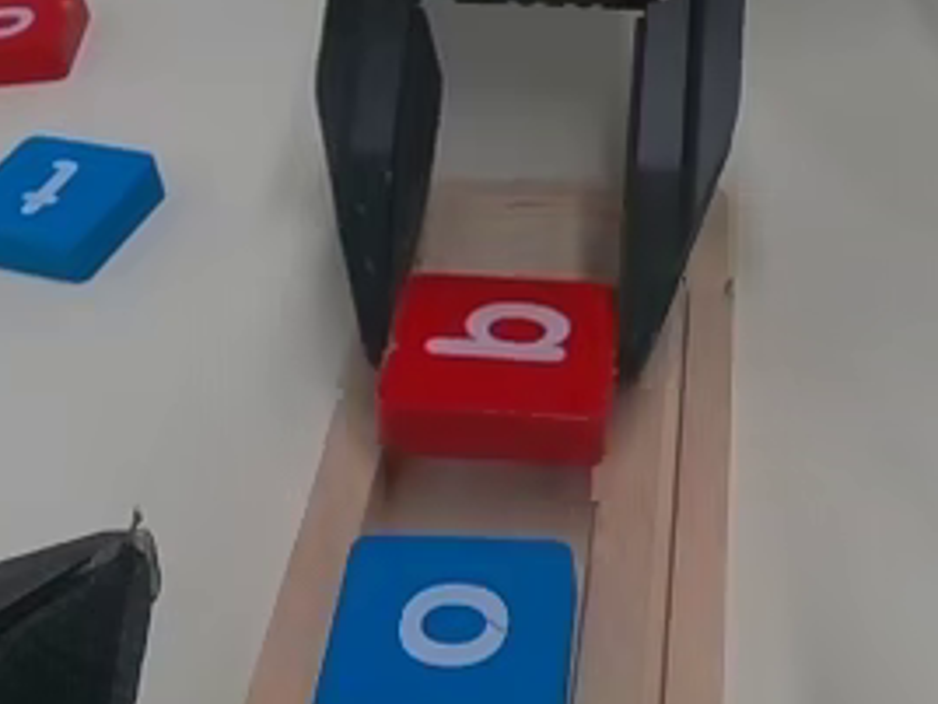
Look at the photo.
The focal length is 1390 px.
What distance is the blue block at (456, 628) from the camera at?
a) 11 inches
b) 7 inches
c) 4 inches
b) 7 inches

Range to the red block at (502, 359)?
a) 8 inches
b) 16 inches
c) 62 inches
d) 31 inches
a) 8 inches

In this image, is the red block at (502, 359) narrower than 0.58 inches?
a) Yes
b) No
b) No

